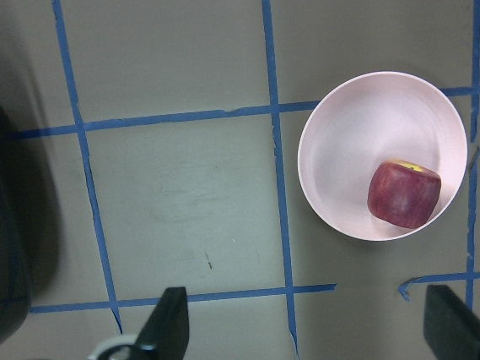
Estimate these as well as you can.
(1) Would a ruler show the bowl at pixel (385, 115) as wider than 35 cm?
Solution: no
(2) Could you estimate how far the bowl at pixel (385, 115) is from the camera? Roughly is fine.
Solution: 0.47 m
